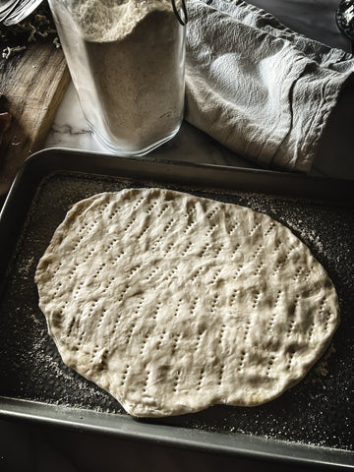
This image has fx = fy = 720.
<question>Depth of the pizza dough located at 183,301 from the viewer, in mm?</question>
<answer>The z-distance from the camera to the pizza dough located at 183,301 is 693 mm.</answer>
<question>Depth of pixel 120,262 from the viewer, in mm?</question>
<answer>The z-distance from the camera to pixel 120,262 is 719 mm.</answer>
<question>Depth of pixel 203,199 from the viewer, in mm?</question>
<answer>The z-distance from the camera to pixel 203,199 is 755 mm.</answer>
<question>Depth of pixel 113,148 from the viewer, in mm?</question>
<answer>The z-distance from the camera to pixel 113,148 is 792 mm.</answer>
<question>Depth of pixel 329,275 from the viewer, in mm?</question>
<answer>The z-distance from the camera to pixel 329,275 is 721 mm.</answer>
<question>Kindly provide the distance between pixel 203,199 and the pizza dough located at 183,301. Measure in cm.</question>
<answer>The distance from pixel 203,199 to the pizza dough located at 183,301 is 12.1 cm.</answer>
